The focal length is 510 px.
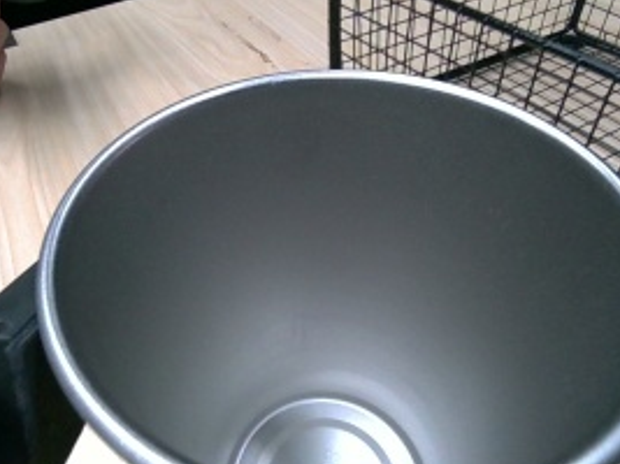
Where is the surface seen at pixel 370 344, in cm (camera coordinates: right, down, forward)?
(1.4, 2.6, 11.8)

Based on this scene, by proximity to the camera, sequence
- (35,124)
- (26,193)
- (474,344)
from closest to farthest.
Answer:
(474,344), (26,193), (35,124)

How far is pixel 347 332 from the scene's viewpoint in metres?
0.119

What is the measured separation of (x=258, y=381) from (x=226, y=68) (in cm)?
30.7

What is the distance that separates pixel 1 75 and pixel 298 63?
0.216 metres

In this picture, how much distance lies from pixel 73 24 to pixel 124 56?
3.85 inches

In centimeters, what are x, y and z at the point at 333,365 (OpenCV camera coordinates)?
(0.5, 3.2, 12.2)

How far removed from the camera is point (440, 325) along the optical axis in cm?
10.5

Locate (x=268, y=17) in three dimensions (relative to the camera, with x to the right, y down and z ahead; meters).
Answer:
(-0.037, -0.188, 0.433)

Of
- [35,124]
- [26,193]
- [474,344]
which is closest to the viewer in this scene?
[474,344]

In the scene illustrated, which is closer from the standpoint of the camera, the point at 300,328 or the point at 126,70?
the point at 300,328

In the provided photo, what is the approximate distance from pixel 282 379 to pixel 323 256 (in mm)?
32

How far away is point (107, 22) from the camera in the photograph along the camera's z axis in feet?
1.453

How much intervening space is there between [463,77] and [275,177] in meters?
0.283

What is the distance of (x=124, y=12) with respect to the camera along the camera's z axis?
45.5 cm

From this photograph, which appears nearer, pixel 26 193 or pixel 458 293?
pixel 458 293

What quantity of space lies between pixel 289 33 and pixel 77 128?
0.616 ft

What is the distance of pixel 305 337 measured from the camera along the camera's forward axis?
119 millimetres

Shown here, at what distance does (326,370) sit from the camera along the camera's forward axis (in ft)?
0.400

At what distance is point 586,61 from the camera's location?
161 millimetres

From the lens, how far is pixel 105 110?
340 millimetres

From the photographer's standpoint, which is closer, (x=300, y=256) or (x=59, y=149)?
(x=300, y=256)

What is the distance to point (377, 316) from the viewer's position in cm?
11.5
